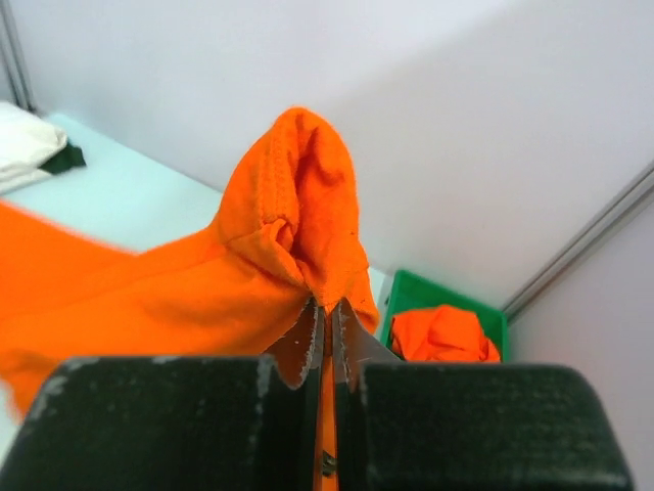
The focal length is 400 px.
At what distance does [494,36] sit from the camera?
58.2cm

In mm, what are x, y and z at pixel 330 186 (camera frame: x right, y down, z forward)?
(0, -23, 148)

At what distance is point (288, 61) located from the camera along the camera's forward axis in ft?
2.279

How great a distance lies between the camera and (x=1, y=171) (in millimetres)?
725

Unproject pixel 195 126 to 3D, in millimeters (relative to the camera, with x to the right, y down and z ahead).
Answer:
(-291, -261, 851)

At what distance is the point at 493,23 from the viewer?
0.571m

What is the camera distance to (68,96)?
0.909 m

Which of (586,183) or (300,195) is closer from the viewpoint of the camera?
(300,195)

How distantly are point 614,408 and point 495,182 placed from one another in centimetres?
39.8

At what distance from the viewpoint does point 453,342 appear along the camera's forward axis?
69.6 cm

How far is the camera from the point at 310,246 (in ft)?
0.492

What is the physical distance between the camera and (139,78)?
2.671 ft

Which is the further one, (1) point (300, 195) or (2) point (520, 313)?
(2) point (520, 313)

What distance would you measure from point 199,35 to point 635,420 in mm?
883

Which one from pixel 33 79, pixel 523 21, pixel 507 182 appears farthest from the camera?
pixel 33 79

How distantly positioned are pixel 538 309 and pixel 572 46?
1.608 ft

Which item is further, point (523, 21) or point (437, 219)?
point (437, 219)

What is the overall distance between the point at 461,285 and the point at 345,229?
83.3cm

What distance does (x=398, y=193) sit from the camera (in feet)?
2.649

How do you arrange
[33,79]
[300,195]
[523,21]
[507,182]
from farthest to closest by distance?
[33,79], [507,182], [523,21], [300,195]

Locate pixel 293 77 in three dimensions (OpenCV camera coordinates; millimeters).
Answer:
(-68, -305, 710)

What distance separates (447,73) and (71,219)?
27.25 inches

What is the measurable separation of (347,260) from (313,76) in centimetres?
63.4
